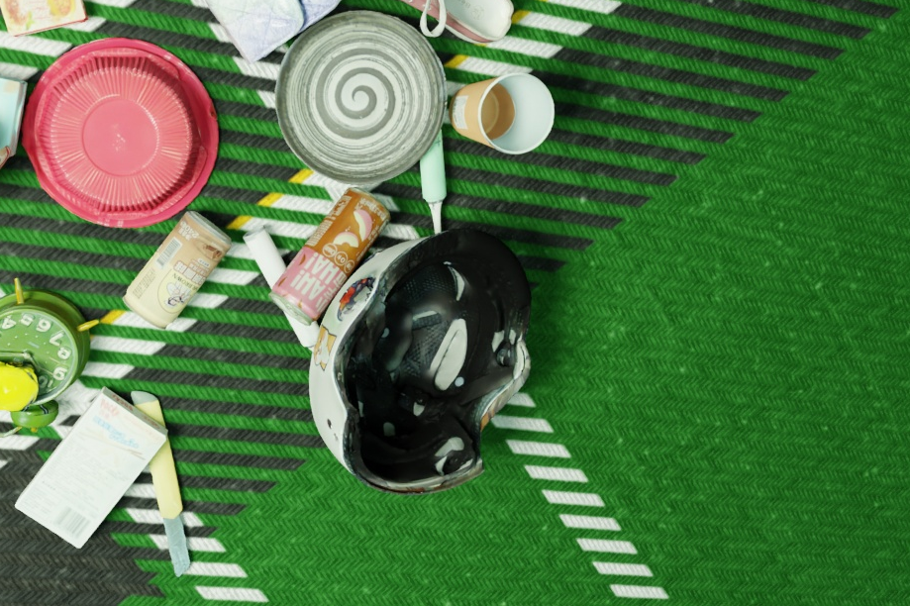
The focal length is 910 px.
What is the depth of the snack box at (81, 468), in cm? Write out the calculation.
Opposite edges: (137, 409), (45, 528)
Actual span ~ 16.0 cm
Apparent span = sqrt((137 - 45)**2 + (528 - 409)**2) = 150 px
Depth = focal length * actual span / apparent span = 910 * 16.0 / 150 = 97.1 cm
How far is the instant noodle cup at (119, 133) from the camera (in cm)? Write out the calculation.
Opposite edges: (21, 131), (218, 131)
Actual span ~ 19.5 cm
Apparent span = 218 - 21 = 197 px
Depth = focal length * actual span / apparent span = 910 * 19.5 / 197 = 90.1 cm
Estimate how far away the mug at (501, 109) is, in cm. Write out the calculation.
Opposite edges: (449, 113), (554, 113)
Actual span ~ 10.9 cm
Apparent span = 554 - 449 = 105 px
Depth = focal length * actual span / apparent span = 910 * 10.9 / 105 = 94.5 cm
